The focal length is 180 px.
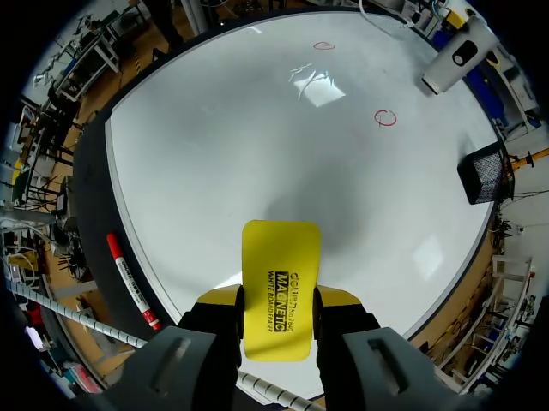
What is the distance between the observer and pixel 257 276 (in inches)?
3.81

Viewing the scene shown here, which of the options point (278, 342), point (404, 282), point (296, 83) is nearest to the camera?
point (278, 342)

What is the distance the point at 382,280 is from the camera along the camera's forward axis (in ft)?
0.54

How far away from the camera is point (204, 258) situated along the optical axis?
16.8cm

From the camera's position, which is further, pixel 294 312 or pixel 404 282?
pixel 404 282

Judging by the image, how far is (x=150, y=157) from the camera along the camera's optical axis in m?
0.18

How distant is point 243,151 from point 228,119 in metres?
0.05

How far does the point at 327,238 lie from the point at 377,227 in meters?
0.06

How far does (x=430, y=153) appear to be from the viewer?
0.18 m

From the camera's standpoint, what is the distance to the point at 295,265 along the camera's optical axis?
9.8 cm

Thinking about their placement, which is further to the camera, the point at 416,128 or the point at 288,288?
the point at 416,128

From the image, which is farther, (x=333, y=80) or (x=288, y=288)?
(x=333, y=80)

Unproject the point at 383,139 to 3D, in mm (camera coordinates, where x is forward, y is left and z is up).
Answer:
(181, -126, 84)

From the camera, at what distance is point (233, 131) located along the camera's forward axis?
18.2cm

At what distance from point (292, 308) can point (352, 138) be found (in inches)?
7.05

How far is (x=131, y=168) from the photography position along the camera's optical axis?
179 millimetres

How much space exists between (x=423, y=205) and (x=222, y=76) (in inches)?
12.39

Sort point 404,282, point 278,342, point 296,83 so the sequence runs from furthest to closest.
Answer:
point 296,83 > point 404,282 > point 278,342

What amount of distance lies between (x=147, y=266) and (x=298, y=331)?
0.609ft

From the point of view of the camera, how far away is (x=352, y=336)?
5.0 centimetres

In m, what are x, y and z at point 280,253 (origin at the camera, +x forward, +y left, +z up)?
(0.100, -0.001, -0.025)

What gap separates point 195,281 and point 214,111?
0.639ft

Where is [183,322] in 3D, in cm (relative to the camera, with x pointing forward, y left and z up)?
(5.8, 4.1, -4.8)
